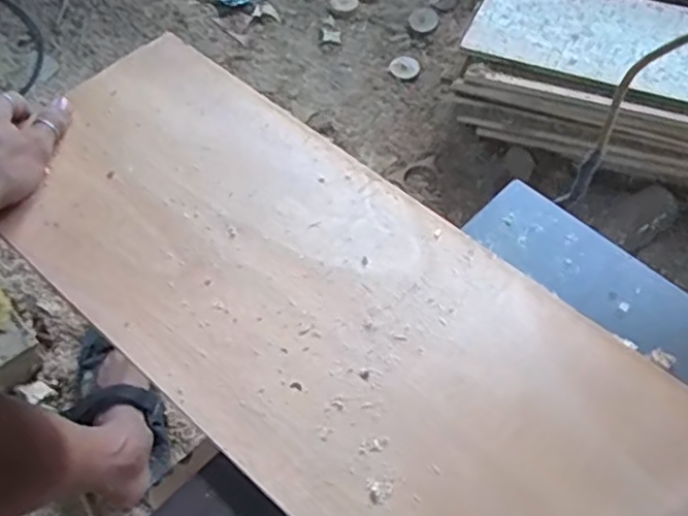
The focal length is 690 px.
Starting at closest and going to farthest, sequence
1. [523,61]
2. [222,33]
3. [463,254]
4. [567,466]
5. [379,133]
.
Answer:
[567,466]
[463,254]
[523,61]
[379,133]
[222,33]

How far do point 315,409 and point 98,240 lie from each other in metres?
0.206

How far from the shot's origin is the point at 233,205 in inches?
20.51

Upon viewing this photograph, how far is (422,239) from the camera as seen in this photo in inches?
20.23

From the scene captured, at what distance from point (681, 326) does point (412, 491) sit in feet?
0.766

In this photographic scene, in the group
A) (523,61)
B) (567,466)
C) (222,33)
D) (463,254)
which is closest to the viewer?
(567,466)

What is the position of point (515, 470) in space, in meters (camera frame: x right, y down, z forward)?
(0.103, 0.128, 0.419)

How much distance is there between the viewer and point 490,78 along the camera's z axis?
1082 mm

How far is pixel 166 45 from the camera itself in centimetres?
62.4

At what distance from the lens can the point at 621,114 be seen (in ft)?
3.424

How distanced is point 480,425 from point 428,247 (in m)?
0.138

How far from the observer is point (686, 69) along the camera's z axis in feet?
3.452

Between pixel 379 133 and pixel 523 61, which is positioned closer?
pixel 523 61

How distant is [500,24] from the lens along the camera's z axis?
3.700 ft

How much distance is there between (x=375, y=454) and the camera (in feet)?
1.381

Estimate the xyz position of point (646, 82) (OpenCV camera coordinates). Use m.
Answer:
(0.452, -0.263, 1.042)

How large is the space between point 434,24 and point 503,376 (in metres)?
1.057

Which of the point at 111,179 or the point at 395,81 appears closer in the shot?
the point at 111,179

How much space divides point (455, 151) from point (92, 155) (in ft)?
2.432

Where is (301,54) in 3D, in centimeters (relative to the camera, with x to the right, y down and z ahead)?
(-7.9, -38.2, 130.1)

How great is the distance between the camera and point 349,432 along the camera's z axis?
42.8 centimetres

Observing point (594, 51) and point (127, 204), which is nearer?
point (127, 204)

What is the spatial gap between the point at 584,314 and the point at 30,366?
2.395ft
